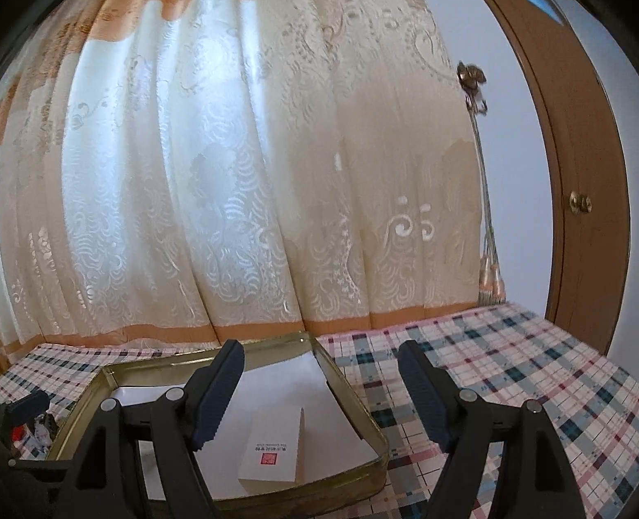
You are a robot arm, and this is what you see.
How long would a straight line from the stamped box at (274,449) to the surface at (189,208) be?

32.3 cm

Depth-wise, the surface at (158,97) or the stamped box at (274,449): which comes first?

The stamped box at (274,449)

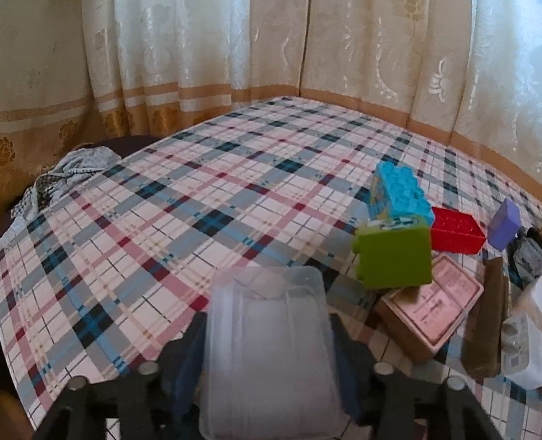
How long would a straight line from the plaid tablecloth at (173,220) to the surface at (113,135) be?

89.0 cm

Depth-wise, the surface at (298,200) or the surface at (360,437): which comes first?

The surface at (360,437)

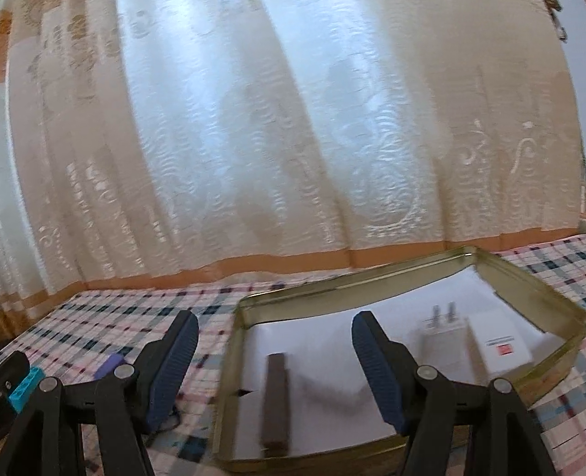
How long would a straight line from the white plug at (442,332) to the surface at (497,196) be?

28.0 cm

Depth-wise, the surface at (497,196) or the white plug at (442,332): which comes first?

The white plug at (442,332)

